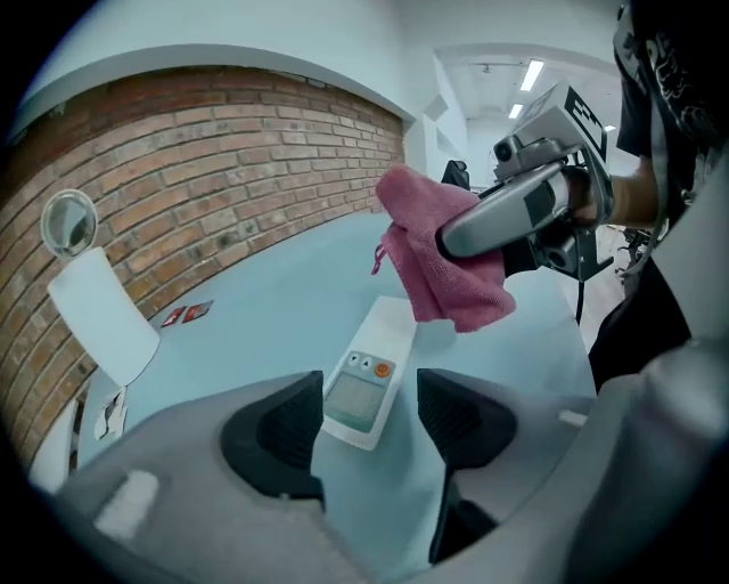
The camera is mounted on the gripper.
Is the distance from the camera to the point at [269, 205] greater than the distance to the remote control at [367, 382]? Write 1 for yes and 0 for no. 1
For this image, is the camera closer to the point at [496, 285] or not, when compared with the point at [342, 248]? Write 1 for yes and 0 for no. 1
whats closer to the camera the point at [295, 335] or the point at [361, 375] The point at [361, 375] is nearer the lens.
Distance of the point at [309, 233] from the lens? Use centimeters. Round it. Around 63 cm.
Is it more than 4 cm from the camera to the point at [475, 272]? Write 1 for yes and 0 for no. 1
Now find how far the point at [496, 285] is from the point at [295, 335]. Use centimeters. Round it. ~21 cm
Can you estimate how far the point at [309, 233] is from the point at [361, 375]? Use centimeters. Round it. roughly 60 cm
